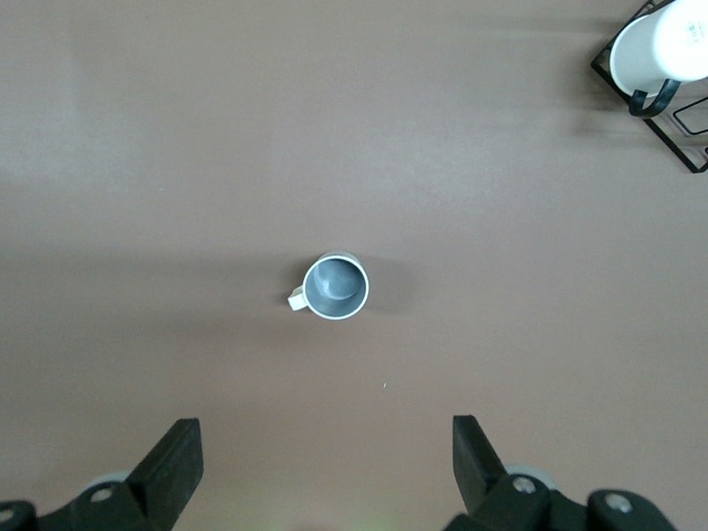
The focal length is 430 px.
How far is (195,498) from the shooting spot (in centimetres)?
68.1

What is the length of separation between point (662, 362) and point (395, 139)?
52.2 centimetres

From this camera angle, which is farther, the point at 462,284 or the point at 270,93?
the point at 462,284

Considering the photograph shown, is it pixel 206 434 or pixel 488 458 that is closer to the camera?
pixel 488 458

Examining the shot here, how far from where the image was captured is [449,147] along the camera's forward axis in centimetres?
59.3

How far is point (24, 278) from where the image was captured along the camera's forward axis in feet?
2.04

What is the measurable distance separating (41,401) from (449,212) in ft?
2.23

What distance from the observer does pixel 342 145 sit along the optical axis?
593mm

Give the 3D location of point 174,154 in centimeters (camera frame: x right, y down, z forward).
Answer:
(-25.5, -15.8, 59.5)

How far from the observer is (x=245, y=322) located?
0.64m

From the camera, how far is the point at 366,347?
2.102 feet

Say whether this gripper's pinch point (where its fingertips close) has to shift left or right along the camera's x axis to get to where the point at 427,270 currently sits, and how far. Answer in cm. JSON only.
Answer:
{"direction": "right", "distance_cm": 11.3}

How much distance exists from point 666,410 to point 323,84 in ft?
2.32

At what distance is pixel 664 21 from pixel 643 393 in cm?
50.9

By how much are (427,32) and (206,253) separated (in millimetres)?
432

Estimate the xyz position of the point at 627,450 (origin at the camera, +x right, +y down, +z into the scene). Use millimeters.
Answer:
(426, 289, 666)

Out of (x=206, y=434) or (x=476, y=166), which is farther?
(x=206, y=434)

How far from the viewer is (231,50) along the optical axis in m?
0.57

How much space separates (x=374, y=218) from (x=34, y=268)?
0.50 metres

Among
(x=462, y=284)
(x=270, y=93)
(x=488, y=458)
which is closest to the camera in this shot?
(x=488, y=458)

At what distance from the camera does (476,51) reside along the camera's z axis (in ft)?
1.88

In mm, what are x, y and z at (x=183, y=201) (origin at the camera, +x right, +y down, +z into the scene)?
(-246, -93, 605)

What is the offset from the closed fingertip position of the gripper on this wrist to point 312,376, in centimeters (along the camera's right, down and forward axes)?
(-5.6, 10.6, 48.4)

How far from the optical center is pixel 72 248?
24.25 inches

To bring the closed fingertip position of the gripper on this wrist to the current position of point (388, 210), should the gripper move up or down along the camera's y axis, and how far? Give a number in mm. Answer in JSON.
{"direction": "up", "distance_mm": 140}

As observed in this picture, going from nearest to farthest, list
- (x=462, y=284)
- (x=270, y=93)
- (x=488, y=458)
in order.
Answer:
1. (x=488, y=458)
2. (x=270, y=93)
3. (x=462, y=284)

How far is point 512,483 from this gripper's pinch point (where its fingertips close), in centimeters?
7.7
